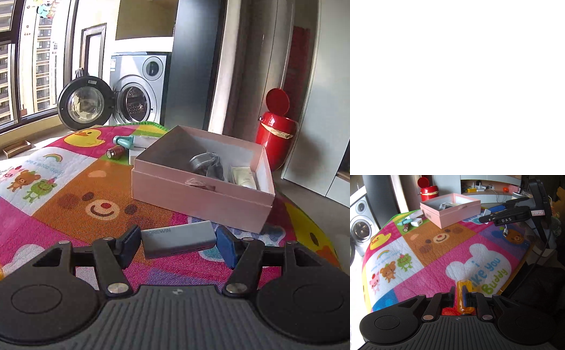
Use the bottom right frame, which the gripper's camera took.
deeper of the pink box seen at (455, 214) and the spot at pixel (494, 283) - The pink box seen at (455, 214).
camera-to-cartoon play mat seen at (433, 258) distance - 25.5 centimetres.
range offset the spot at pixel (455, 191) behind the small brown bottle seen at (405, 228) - 112.5 centimetres.
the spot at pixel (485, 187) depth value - 177.5 centimetres.
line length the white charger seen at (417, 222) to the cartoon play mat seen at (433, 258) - 20.3 centimetres.
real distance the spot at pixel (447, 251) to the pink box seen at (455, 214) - 15.6 centimetres.
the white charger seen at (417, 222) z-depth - 35.1 centimetres.
